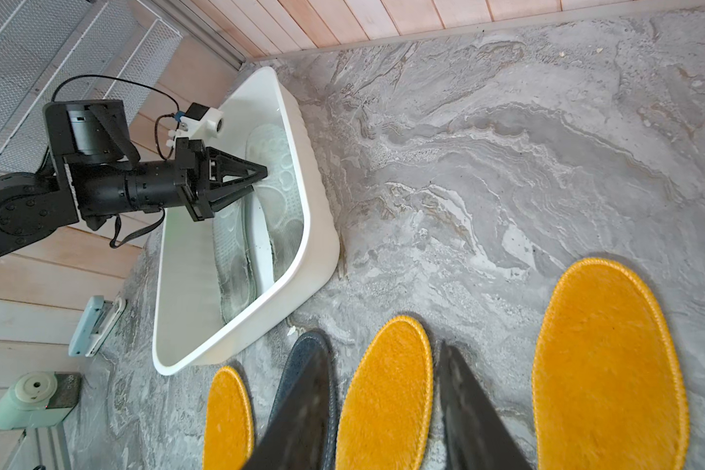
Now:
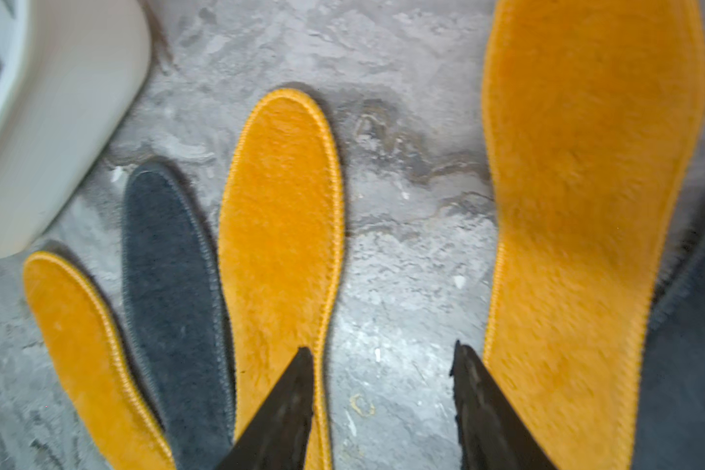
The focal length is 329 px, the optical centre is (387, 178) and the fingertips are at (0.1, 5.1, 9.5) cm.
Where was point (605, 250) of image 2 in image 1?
out of view
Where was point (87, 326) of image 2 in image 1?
[237, 436]
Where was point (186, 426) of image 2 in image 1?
out of view
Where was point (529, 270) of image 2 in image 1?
out of view
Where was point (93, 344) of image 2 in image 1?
[236, 452]
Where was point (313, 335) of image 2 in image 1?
out of view
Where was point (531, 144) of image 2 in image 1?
[562, 418]
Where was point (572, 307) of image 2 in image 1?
out of view
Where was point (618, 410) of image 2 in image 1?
out of view
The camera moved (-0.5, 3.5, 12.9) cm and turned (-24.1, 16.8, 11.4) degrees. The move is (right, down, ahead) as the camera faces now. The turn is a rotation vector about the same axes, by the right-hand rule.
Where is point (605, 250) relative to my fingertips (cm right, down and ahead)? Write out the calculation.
In image 1: out of view, so can't triangulate
Depth by eye ≈ 13.2 cm
Right of the camera ≈ 8.8 cm
Down from the camera ≈ 2.7 cm
From the fingertips = (right, down, depth) - fingertips = (8.8, 2.7, 13.2) - (0.1, 5.1, 9.5) = (8.7, -2.4, 3.7) cm
Between the fingers? no
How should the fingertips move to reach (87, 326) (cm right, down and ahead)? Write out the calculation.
In image 1: (237, 436)
Lens distortion: small, but non-square pixels can throw off triangulation
Depth by eye ≈ 23.8 cm
Right of the camera ≈ -21.7 cm
Down from the camera ≈ 10.0 cm
From the fingertips = (right, down, depth) - fingertips = (-21.7, 10.0, 23.8) - (0.1, 5.1, 9.5) = (-21.8, 4.9, 14.3) cm
Between the fingers? no
